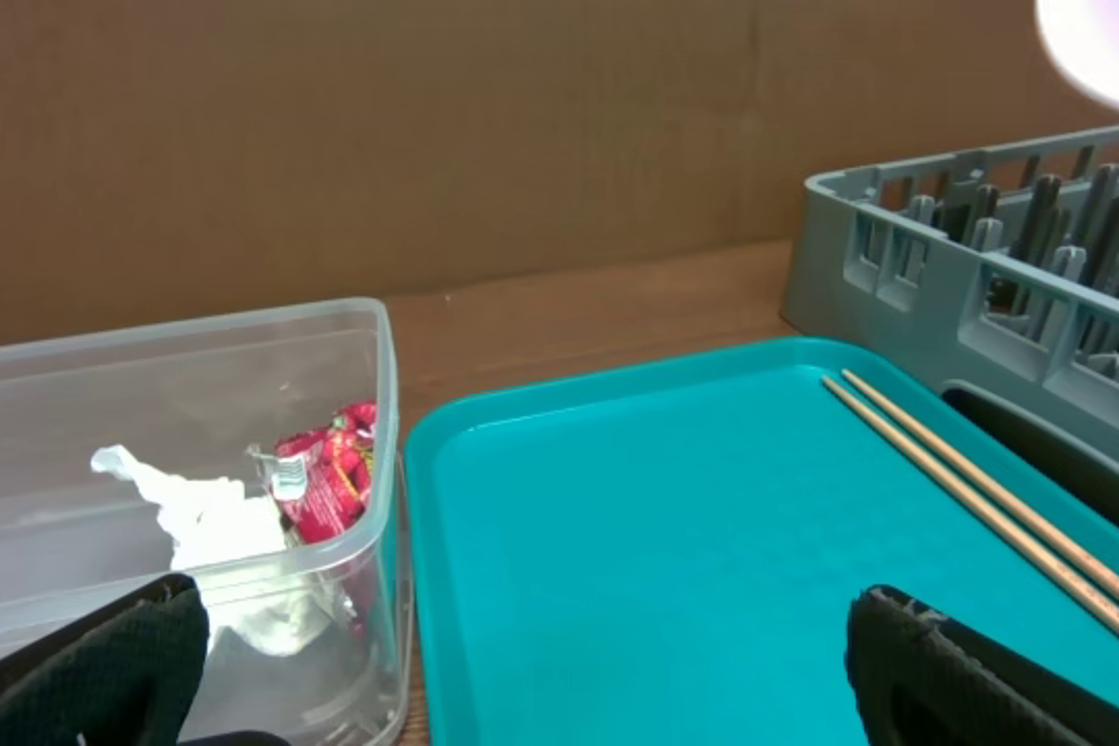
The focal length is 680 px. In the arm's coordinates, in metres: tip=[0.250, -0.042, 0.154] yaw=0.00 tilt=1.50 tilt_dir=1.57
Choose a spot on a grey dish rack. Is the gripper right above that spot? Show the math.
Grey dish rack: pixel (991, 262)
Spot straight below the gripper: below the picture
Gap right in the picture ≈ 0.233 m
Gap up in the picture ≈ 0.257 m
Picture right, in the arm's axes = (cos(yaw), sin(yaw)) = (cos(0.00), sin(0.00)) = (1.000, 0.000)
Picture up, in the arm's axes = (-sin(yaw), cos(yaw)) = (0.000, 1.000)
Move = gap right × picture right + gap up × picture up = 0.233 × (1.000, 0.000) + 0.257 × (0.000, 1.000) = (0.233, 0.257) m
Target = tip + move = (0.250, -0.042) + (0.233, 0.257) = (0.483, 0.215) m
Distance to move = √(0.233² + 0.257²) = 0.347 m
Lined up (within 0.02 m)? 0.347 ≥ 0.02, so no
